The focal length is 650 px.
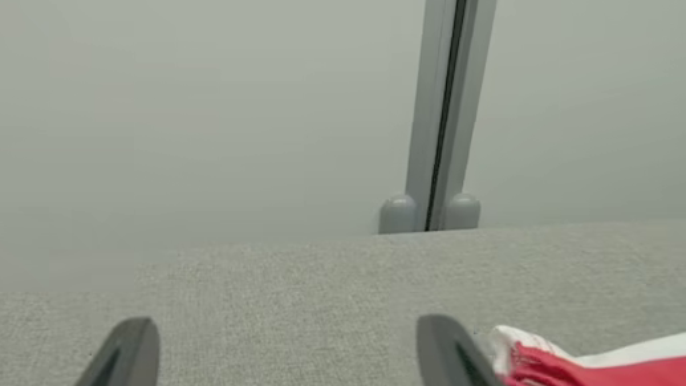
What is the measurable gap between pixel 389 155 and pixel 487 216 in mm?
145

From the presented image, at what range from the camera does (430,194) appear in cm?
75.6

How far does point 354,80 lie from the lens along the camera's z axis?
2.191 feet

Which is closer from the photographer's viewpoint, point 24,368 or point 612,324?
point 24,368

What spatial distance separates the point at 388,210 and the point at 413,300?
16.64 inches

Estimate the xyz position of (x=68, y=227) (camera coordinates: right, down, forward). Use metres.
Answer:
(-0.290, 0.036, 0.674)

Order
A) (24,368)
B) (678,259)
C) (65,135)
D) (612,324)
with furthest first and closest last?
(65,135) > (678,259) > (612,324) > (24,368)

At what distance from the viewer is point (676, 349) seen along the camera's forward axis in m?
0.22

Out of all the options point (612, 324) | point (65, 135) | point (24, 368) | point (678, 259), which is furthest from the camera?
point (65, 135)

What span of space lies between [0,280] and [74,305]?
5.7 cm

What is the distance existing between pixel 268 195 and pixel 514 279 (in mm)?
402

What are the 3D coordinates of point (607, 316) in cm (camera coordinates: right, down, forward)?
(12.2, 5.8, 30.3)

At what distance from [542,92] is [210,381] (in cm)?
55.1

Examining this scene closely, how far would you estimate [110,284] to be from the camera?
33.0cm

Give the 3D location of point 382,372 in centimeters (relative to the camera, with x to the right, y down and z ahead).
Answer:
(1.6, 7.3, 26.0)

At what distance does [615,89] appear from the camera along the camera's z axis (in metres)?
0.72

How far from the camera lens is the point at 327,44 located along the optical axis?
2.125 feet

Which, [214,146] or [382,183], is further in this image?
[382,183]

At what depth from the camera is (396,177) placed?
28.51 inches

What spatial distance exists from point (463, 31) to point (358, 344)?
470 millimetres

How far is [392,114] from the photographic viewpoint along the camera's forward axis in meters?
0.69

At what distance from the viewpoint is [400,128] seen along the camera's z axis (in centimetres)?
69.9
